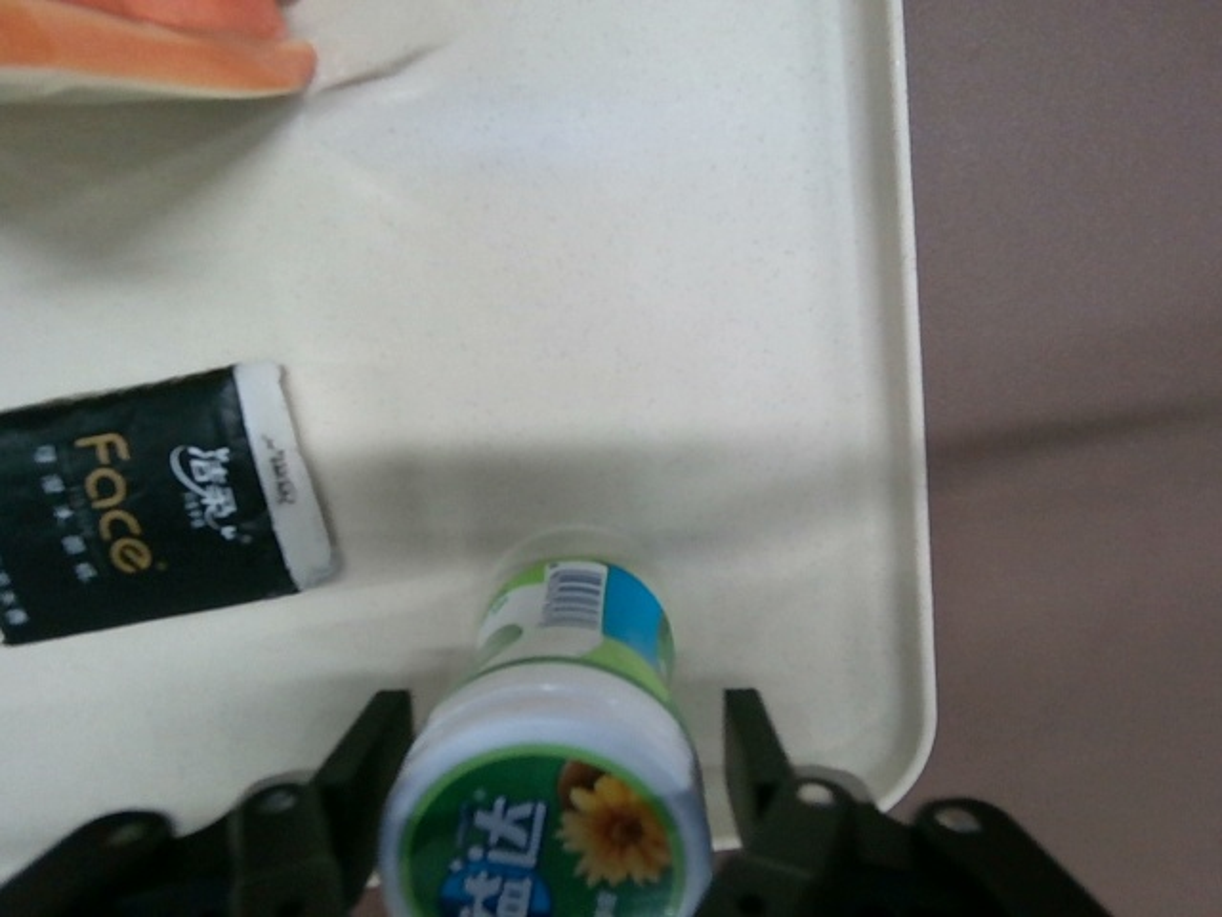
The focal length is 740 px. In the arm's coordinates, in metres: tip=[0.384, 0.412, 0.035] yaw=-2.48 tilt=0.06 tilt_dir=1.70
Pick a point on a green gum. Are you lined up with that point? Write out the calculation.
Green gum: at (573, 621)
Spot straight below the gripper: (573, 712)
Error right in the image ≈ 0.001 m
Error up in the image ≈ 0.021 m
Image right, in the arm's axes = (cos(yaw), sin(yaw)) = (cos(-2.48), sin(-2.48)) = (-0.789, -0.614)
Image up, in the arm's axes = (-sin(yaw), cos(yaw)) = (0.614, -0.789)
Move = error right × image right + error up × image up = 0.001 × (-0.789, -0.614) + 0.021 × (0.614, -0.789) = (0.012, -0.017) m
New position = tip + move = (0.384, 0.412) + (0.012, -0.017) = (0.396, 0.395) m
Length of the move = √(0.012² + (-0.017)²) = 0.021 m
Lined up (within 0.02 m)? 0.021 ≥ 0.02, so no
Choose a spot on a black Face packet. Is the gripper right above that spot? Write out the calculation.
Black Face packet: at (132, 505)
Spot straight below the gripper: (573, 712)
Error right in the image ≈ -0.096 m
Error up in the image ≈ 0.044 m
Image right, in the arm's axes = (cos(yaw), sin(yaw)) = (cos(-2.48), sin(-2.48)) = (-0.789, -0.614)
Image up, in the arm's axes = (-sin(yaw), cos(yaw)) = (0.614, -0.789)
Move = error right × image right + error up × image up = -0.096 × (-0.789, -0.614) + 0.044 × (0.614, -0.789) = (0.103, 0.024) m
New position = tip + move = (0.384, 0.412) + (0.103, 0.024) = (0.487, 0.436) m
Length of the move = √(0.103² + 0.024²) = 0.106 m
Lined up (within 0.02 m)? 0.106 ≥ 0.02, so no
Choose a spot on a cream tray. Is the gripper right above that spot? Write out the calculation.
Cream tray: at (669, 287)
Spot straight below the gripper: (573, 712)
Error right in the image ≈ 0.022 m
Error up in the image ≈ 0.089 m
Image right, in the arm's axes = (cos(yaw), sin(yaw)) = (cos(-2.48), sin(-2.48)) = (-0.789, -0.614)
Image up, in the arm's axes = (-sin(yaw), cos(yaw)) = (0.614, -0.789)
Move = error right × image right + error up × image up = 0.022 × (-0.789, -0.614) + 0.089 × (0.614, -0.789) = (0.037, -0.084) m
New position = tip + move = (0.384, 0.412) + (0.037, -0.084) = (0.421, 0.328) m
Length of the move = √(0.037² + (-0.084)²) = 0.092 m
Lined up (within 0.02 m)? 0.092 ≥ 0.02, so no
